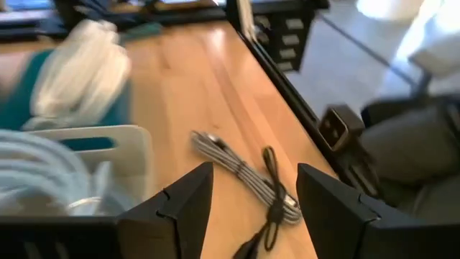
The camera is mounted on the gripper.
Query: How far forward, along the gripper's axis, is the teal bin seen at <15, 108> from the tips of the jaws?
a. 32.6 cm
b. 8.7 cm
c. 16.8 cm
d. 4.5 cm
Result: c
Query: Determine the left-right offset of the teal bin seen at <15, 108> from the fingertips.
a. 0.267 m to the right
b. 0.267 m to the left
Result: b
